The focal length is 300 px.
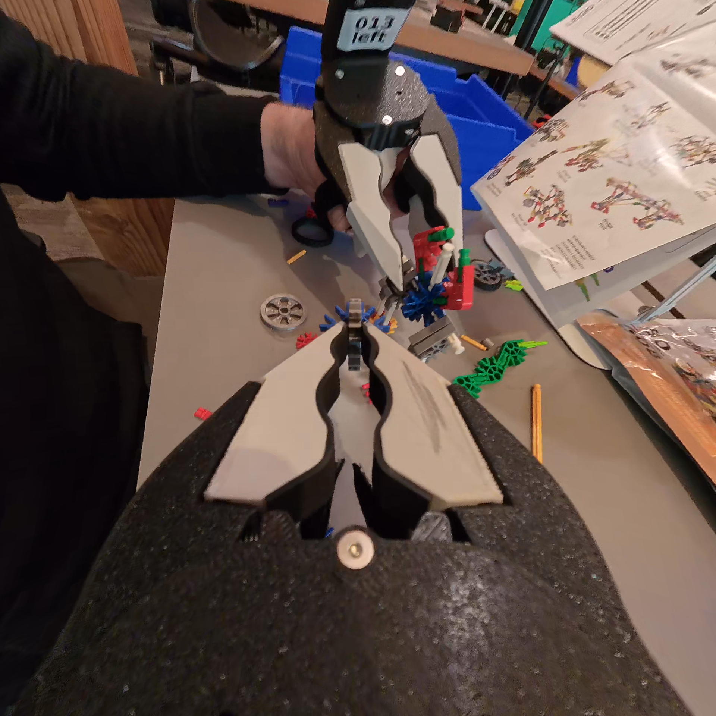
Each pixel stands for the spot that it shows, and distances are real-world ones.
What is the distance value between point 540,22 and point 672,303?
41.61 inches

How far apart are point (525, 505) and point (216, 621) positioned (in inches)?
2.32

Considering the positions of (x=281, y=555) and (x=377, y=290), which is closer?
(x=281, y=555)

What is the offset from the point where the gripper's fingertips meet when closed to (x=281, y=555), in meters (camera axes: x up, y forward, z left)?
(-0.048, -0.102, 0.013)

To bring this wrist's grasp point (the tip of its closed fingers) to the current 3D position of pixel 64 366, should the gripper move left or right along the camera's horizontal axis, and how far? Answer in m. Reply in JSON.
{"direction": "left", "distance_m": 0.209}

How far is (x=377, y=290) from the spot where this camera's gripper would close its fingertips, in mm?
157

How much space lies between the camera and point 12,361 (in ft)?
0.583

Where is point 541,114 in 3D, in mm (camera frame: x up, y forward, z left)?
(1785, 2200, -1345)

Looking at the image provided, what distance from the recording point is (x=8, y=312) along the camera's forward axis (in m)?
0.181

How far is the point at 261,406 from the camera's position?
86mm

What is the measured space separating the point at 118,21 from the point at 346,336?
0.843m

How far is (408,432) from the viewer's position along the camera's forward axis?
0.079 meters

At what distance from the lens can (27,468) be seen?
0.578 feet

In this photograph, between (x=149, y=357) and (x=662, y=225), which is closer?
(x=662, y=225)

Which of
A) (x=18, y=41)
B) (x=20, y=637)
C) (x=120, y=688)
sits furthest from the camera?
(x=18, y=41)

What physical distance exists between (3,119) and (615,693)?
16.75 inches

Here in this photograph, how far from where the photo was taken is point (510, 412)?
0.817 feet

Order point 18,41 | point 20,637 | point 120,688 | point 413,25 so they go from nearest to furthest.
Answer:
point 120,688
point 20,637
point 18,41
point 413,25

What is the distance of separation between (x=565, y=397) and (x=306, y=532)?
24.6cm

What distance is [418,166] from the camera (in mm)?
202

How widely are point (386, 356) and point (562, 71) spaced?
9.235ft

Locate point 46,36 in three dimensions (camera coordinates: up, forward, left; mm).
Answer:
(495, 463, 480)

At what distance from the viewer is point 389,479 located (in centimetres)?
7.1

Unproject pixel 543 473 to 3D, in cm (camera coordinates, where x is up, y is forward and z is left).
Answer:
(-2.7, 6.9, -4.3)

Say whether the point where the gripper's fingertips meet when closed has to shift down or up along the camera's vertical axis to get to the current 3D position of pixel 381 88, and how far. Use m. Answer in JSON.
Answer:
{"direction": "up", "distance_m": 0.167}

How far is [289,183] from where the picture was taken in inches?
11.78

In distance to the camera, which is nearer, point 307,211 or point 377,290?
point 377,290
